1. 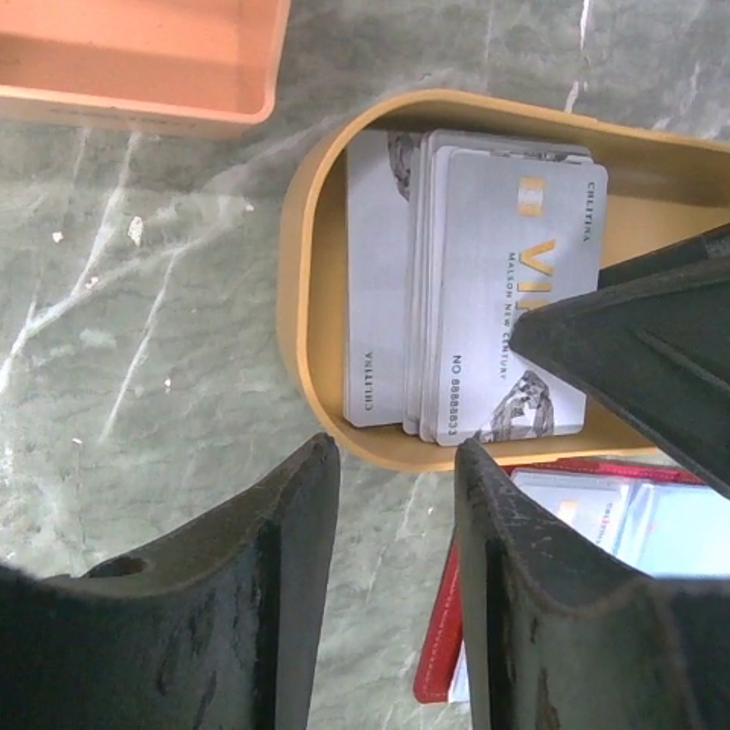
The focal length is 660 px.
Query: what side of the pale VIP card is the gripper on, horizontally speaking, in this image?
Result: left
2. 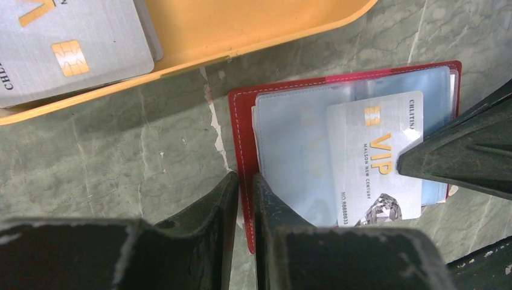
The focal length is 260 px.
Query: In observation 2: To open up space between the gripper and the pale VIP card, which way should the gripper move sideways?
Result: left
